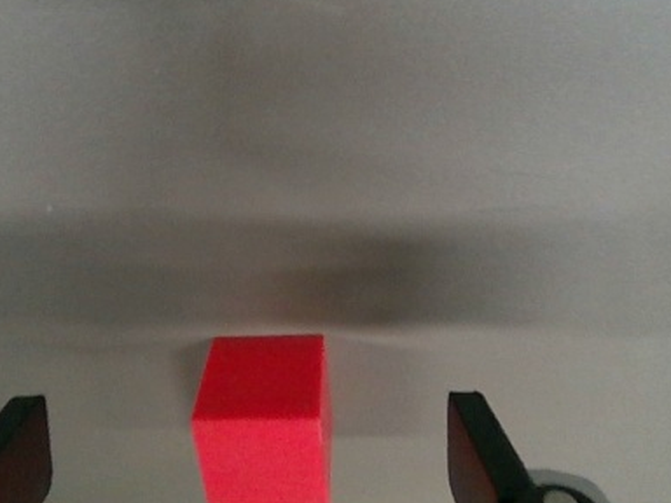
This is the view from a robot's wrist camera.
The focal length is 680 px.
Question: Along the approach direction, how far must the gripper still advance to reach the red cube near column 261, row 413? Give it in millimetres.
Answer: Only counting the approach direction, the red cube near column 261, row 413 is forward of the fingertip plane by 18 millimetres.

